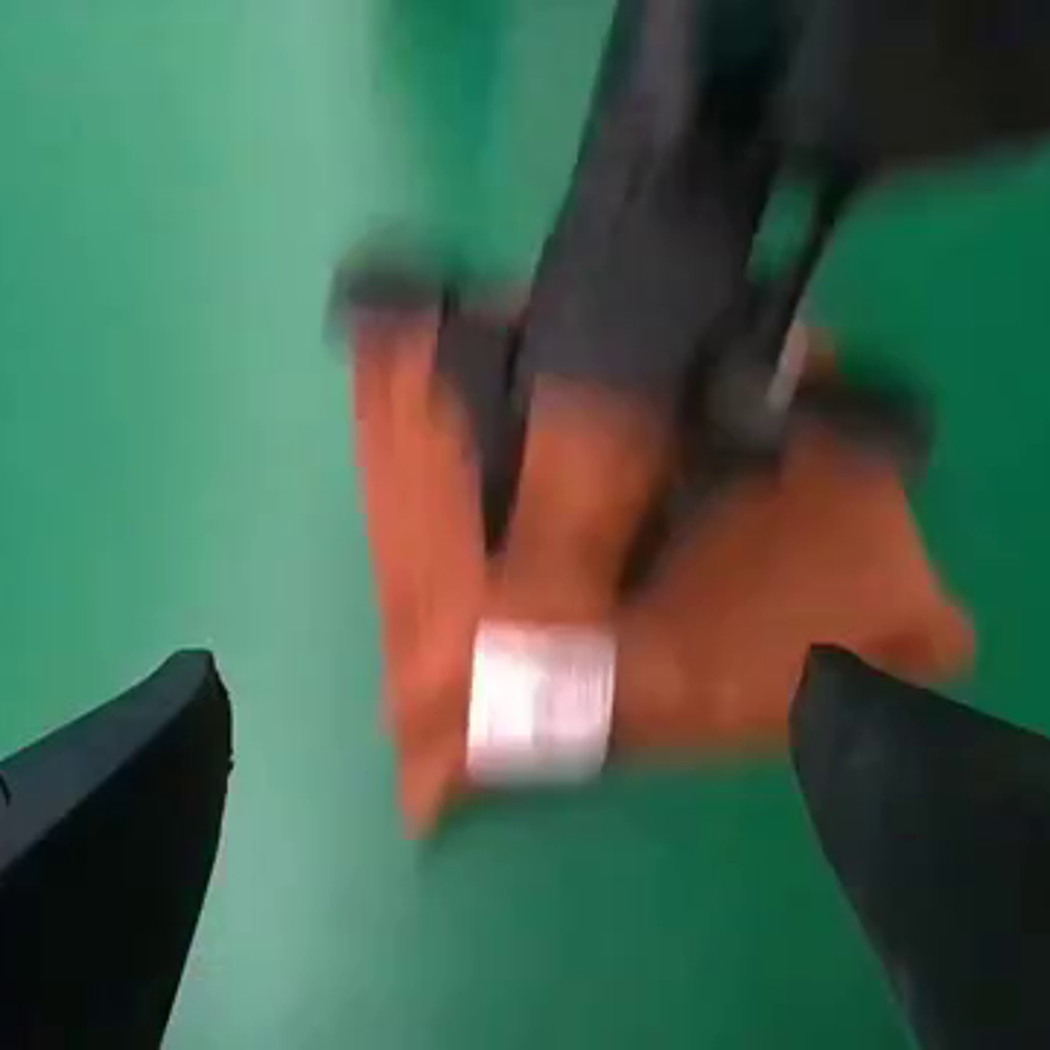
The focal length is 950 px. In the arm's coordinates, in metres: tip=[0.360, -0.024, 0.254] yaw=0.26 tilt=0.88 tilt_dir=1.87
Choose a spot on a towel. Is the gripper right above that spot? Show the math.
Towel: at (651, 611)
Where the gripper would land: (485, 951)
Offset right in the image ≈ 0.059 m
Offset up in the image ≈ 0.101 m
Image right, in the arm's axes = (cos(yaw), sin(yaw)) = (cos(0.26), sin(0.26)) = (0.966, 0.257)
Image up, in the arm's axes = (-sin(yaw), cos(yaw)) = (-0.257, 0.966)
Move = offset right * image right + offset up * image up = 0.059 * (0.966, 0.257) + 0.101 * (-0.257, 0.966) = (0.031, 0.113) m
Goal = tip + move = (0.360, -0.024) + (0.031, 0.113) = (0.391, 0.089) m
Length of the move = sqrt(0.031^2 + 0.113^2) = 0.117 m
Lined up (within 0.02 m)? 0.117 >= 0.02, so no
